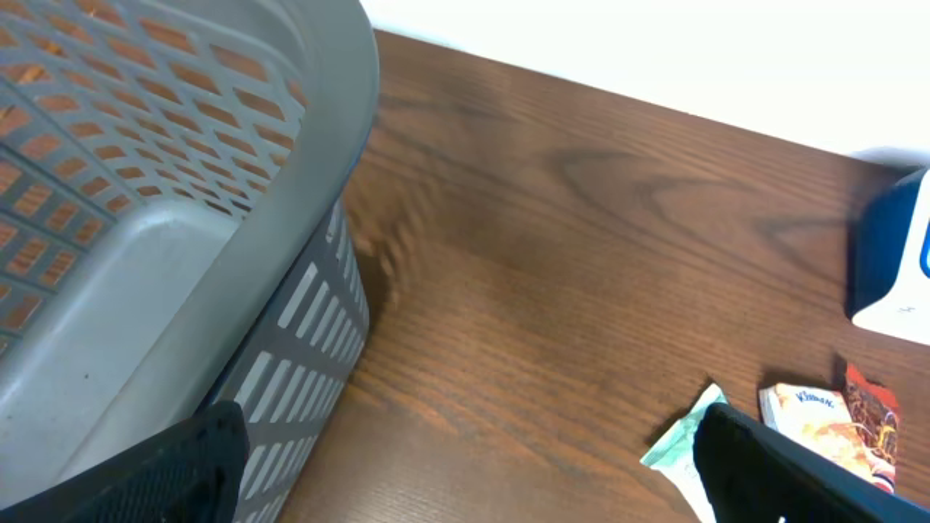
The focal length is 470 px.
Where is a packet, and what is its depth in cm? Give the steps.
Position in the image: (869, 398)
Endpoints: (865, 379), (894, 483)
Apparent size = √((894 - 865)² + (483 - 379)²) = 108 px
True size ≈ 7.4 cm
Distance = focal length · true size / apparent size = 470 · 7.4 / 108 = 32.2 cm
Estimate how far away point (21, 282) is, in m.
0.321
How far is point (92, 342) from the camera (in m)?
0.351
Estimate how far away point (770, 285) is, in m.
0.398
